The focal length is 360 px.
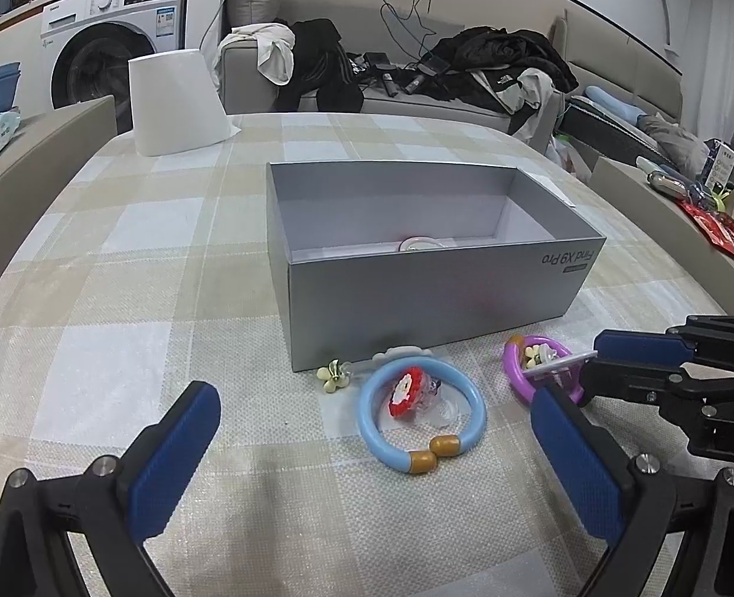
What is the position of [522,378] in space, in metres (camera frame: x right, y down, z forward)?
(0.074, 0.039, 0.161)

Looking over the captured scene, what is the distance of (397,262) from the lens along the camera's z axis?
5.51 inches

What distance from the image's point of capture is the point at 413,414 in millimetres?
158

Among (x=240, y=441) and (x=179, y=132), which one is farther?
(x=179, y=132)

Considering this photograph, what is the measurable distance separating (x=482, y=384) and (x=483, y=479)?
5.2 centimetres

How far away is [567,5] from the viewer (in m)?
1.467

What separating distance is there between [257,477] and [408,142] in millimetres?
441

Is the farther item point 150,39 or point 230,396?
point 150,39

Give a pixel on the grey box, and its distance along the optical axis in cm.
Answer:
[433,291], 15.9 cm

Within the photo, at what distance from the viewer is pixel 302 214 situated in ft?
0.714

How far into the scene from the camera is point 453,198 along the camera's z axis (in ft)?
0.810

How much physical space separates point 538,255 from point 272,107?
1.092 metres

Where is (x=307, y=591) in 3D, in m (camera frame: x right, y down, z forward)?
(-0.021, 0.102, 0.094)

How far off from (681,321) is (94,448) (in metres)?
0.423

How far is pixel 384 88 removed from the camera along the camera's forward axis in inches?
46.07

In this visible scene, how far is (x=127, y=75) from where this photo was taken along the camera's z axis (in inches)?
35.22

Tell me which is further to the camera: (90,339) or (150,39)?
(150,39)

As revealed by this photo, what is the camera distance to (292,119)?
19.03 inches

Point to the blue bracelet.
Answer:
(471, 391)
